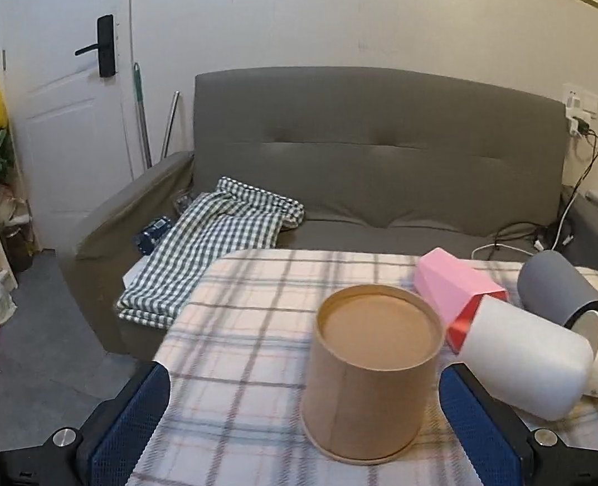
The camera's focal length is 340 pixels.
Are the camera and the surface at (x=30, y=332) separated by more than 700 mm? yes
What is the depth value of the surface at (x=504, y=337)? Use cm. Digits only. 20
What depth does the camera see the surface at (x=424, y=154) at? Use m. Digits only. 0.89
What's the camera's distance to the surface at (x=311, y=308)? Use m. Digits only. 0.33
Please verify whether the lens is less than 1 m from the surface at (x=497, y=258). yes
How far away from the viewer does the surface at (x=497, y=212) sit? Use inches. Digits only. 35
